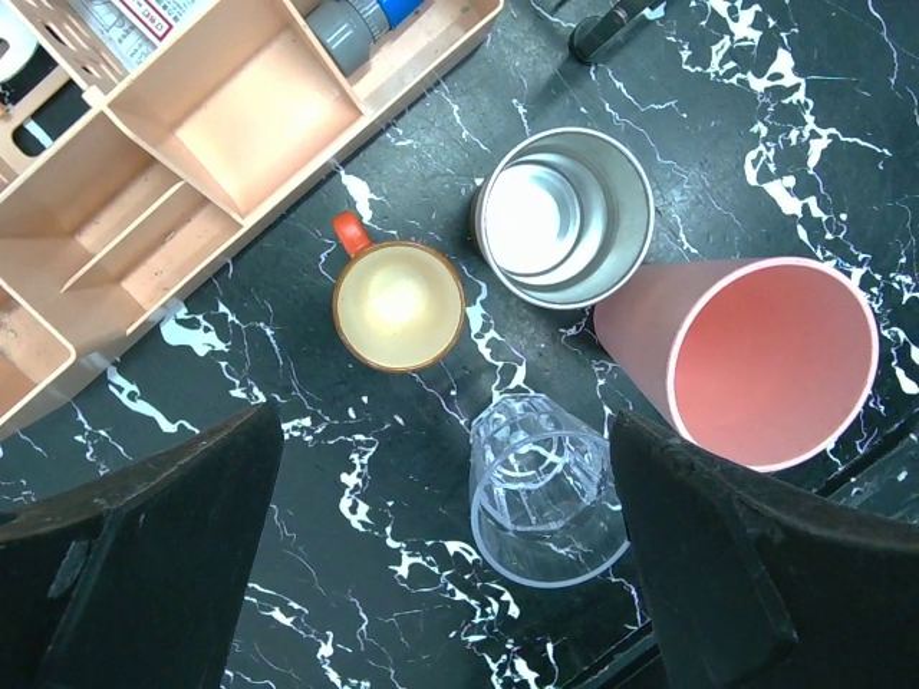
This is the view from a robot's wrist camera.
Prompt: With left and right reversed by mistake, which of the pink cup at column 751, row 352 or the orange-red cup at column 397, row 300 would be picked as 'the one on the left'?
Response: the pink cup

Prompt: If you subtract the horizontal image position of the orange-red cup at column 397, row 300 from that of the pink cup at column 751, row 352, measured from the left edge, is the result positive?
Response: yes

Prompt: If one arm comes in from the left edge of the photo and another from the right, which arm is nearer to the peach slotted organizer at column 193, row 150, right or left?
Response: left

